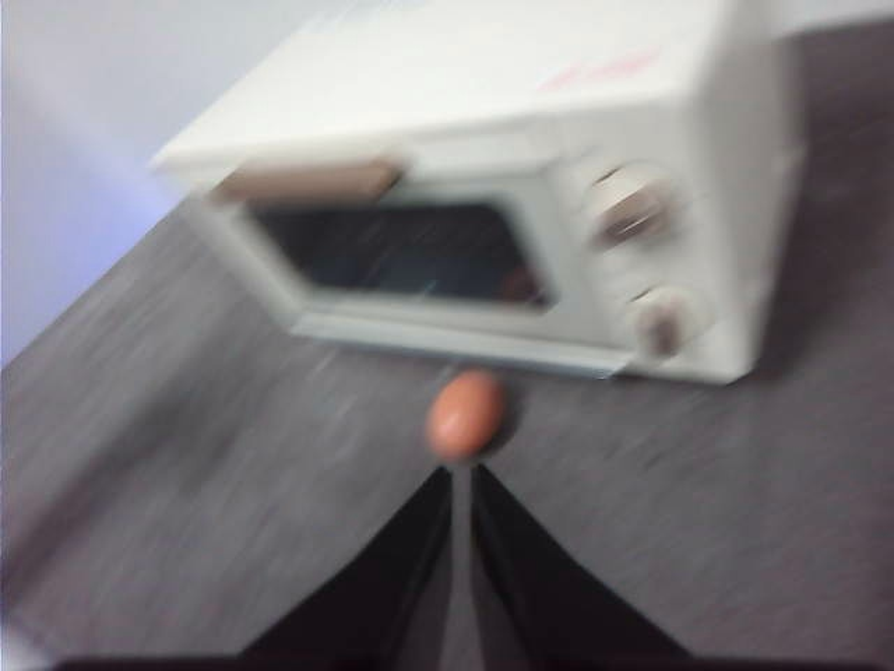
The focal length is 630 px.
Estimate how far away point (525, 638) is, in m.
0.069
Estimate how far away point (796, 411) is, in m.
0.347
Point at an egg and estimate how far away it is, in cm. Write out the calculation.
Location: (467, 408)
Edges: (441, 391), (490, 440)
Apparent span = √((490 − 441)² + (440 − 391)²) = 69 px
Physical span ≈ 4.5 cm
Depth = focal length × physical span ÷ apparent span = 630 × 4.5 ÷ 69 = 41.1 cm
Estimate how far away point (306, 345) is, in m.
0.562
